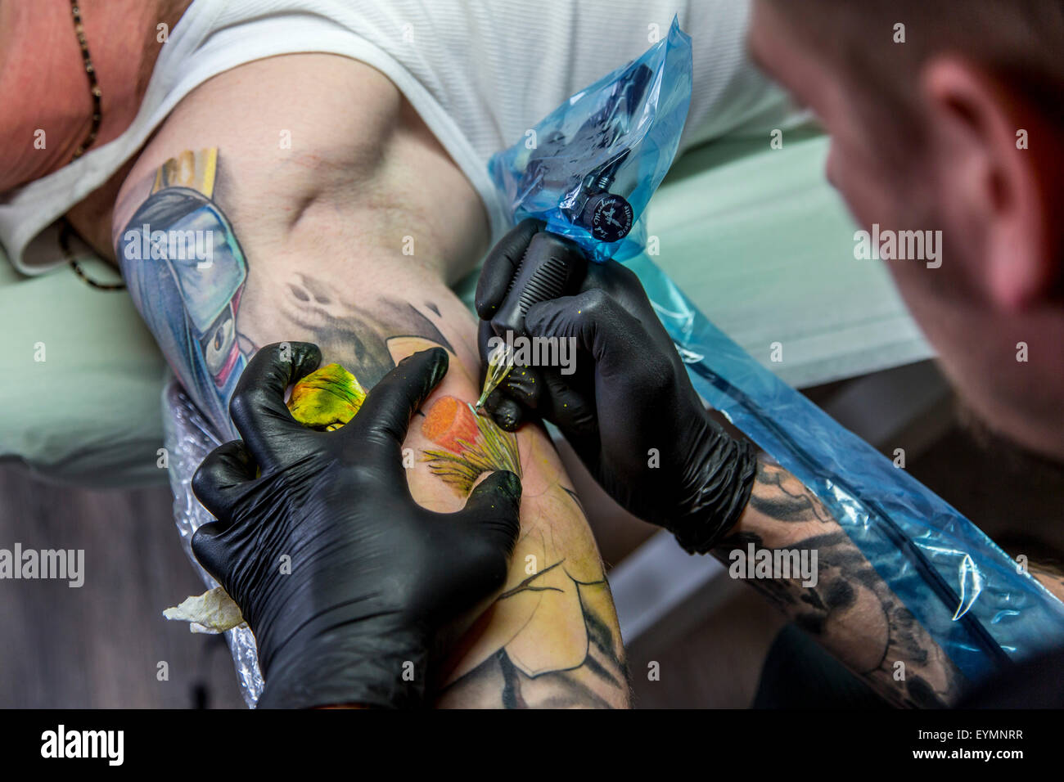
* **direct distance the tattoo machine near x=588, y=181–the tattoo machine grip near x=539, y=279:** 0.041 m
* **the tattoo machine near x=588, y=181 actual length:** 0.165 m
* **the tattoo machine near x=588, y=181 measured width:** 0.055 m
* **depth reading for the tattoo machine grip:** 0.410 m
